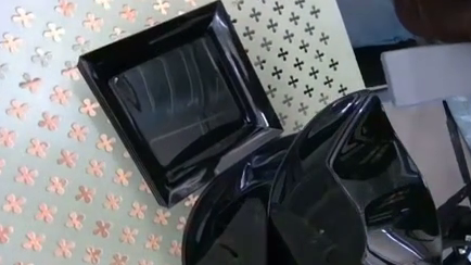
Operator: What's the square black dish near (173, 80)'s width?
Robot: Close to 6.3cm.
